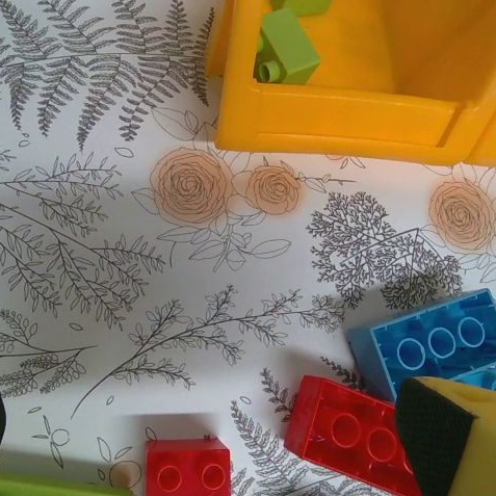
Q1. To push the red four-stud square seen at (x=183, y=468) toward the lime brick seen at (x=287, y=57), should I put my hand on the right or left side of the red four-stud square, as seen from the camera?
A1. left

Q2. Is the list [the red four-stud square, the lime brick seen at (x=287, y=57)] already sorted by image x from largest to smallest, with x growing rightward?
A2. no

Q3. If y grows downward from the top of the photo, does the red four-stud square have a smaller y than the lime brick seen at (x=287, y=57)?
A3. no

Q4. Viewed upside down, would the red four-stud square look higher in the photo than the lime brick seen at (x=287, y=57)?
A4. yes

